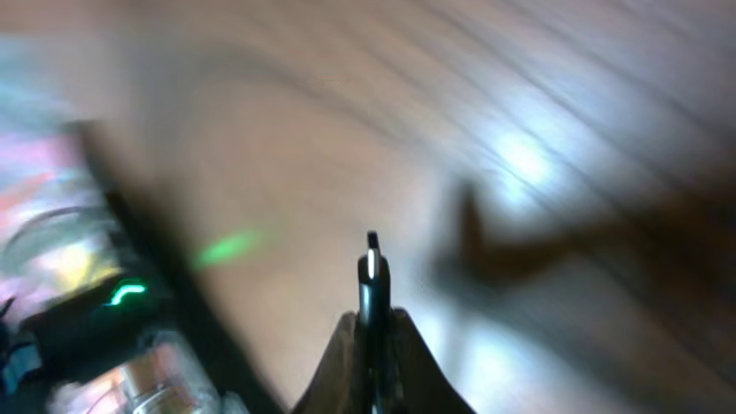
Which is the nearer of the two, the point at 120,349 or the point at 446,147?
the point at 446,147

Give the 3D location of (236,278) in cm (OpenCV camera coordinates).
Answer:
(-7.5, 4.3, 21.8)

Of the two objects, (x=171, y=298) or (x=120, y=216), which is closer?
(x=171, y=298)

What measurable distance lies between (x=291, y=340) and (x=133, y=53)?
18.7 centimetres

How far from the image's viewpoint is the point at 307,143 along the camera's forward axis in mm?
121

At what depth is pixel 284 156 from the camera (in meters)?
0.134

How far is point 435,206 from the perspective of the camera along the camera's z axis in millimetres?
93

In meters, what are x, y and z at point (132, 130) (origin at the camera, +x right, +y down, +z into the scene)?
(-0.171, -0.055, 0.274)

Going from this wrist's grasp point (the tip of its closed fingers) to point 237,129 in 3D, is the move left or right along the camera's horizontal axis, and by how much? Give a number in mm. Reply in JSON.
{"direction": "left", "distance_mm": 52}

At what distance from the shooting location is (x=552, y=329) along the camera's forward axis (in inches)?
3.18

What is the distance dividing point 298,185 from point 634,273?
101mm

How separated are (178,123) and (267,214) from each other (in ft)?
0.284

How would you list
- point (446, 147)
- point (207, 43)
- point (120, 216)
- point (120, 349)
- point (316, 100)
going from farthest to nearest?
1. point (120, 216)
2. point (120, 349)
3. point (207, 43)
4. point (316, 100)
5. point (446, 147)

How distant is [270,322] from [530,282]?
6.15 inches

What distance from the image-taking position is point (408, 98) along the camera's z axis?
0.286 ft

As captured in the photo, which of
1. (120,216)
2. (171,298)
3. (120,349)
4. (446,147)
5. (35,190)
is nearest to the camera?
(446,147)

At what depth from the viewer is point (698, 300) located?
60 millimetres

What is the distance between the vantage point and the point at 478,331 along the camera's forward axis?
96mm

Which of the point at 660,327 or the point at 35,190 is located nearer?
the point at 660,327

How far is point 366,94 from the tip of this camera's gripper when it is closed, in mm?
63

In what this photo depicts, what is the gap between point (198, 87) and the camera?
0.169 metres

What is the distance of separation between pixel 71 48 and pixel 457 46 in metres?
0.391

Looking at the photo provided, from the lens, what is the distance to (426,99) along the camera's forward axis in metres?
0.084

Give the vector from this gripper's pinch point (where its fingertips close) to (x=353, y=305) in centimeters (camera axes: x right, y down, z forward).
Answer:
(-0.4, 0.1, 4.0)

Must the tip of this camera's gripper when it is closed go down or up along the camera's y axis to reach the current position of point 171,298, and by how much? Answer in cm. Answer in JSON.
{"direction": "down", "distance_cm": 3.4}

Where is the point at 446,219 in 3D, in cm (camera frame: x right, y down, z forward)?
(2.0, 0.3, 9.2)

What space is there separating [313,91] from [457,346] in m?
0.084
